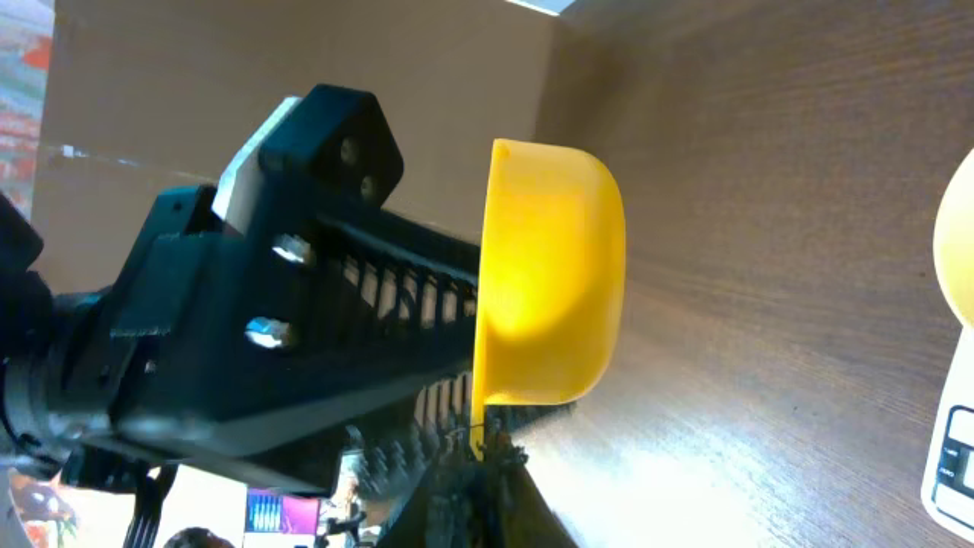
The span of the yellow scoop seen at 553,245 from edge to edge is 1.2 inches.
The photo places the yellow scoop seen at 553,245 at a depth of 3.8 inches.
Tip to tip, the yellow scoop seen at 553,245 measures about 2.1 inches.
